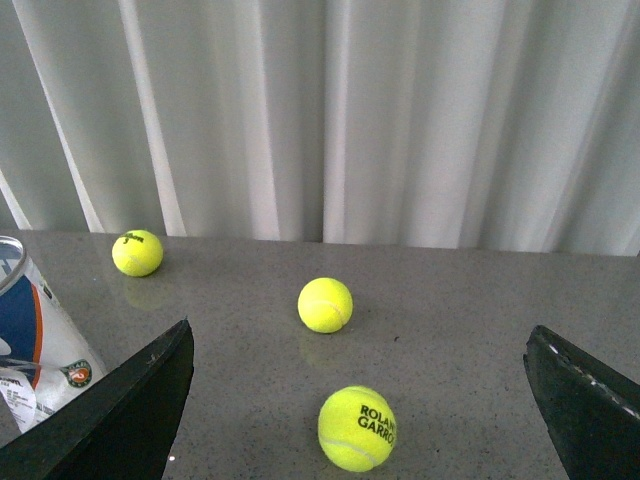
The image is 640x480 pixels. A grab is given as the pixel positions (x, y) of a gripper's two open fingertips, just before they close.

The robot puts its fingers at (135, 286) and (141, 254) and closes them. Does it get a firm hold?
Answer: No

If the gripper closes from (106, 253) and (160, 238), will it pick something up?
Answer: No

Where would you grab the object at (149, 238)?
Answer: [[106, 257], [169, 250]]

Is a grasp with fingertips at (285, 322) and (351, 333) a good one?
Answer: No

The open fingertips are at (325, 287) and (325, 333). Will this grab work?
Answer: Yes

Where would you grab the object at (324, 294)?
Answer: [[294, 304], [356, 314]]

